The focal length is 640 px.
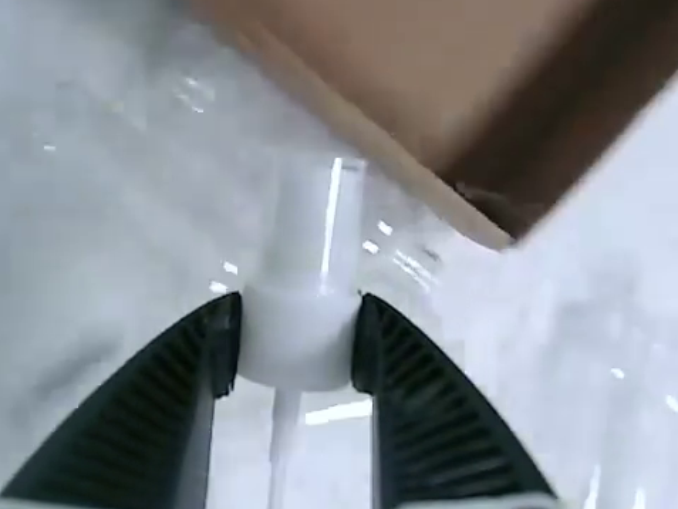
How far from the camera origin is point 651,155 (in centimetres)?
25.4

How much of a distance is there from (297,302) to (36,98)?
0.160m

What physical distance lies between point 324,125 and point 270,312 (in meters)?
0.126

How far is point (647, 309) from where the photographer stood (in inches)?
10.11

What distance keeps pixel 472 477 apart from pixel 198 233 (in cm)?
17.2

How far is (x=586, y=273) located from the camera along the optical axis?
0.254 m

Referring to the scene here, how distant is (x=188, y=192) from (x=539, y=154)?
0.432 feet

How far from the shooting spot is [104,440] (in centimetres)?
9.2

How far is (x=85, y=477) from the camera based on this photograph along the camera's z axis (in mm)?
84

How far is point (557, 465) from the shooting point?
0.850ft

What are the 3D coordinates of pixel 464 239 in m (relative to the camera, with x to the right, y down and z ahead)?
(0.049, -0.006, 0.250)

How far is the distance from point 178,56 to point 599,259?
7.02 inches

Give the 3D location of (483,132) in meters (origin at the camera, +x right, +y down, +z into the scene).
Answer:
(0.055, -0.046, 0.245)

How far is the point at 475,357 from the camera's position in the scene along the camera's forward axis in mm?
253

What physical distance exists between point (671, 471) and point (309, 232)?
21.3cm

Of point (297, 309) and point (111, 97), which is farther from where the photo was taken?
point (111, 97)

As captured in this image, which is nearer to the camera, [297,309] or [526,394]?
[297,309]

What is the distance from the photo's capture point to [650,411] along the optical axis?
26.0cm

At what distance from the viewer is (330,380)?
0.440ft

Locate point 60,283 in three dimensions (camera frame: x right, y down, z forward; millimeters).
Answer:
(-104, 11, 237)
